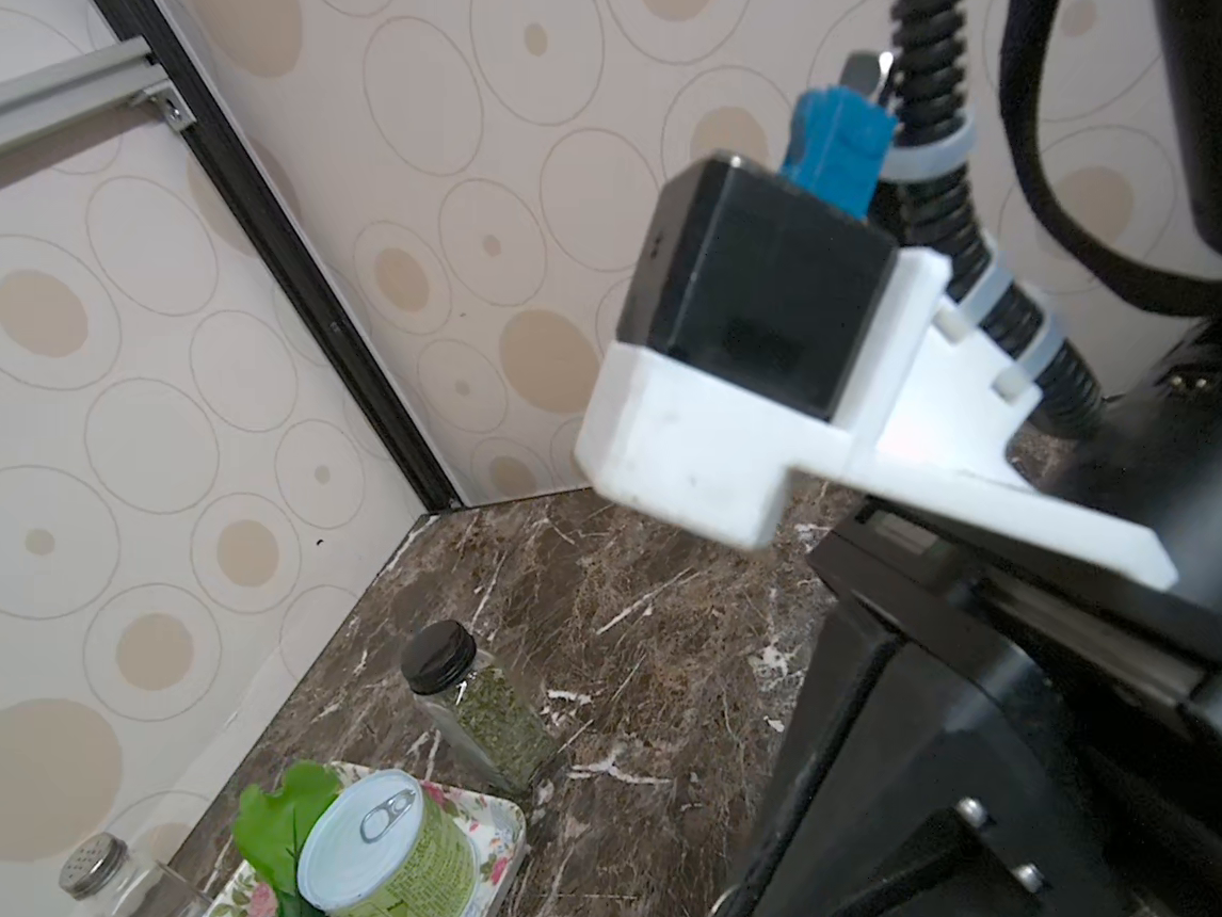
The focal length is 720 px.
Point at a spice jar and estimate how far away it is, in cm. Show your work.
Pixel: (473, 696)
Edge pixels: (414, 634), (545, 774)
Size in the image = √((545 − 414)² + (774 − 634)²) = 192 px
True size ≈ 11.7 cm
Depth = focal length × true size ÷ size in the image = 720 × 11.7 ÷ 192 = 43.9 cm
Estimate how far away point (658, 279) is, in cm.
9.7
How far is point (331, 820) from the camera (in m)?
0.397
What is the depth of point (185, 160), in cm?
62.7
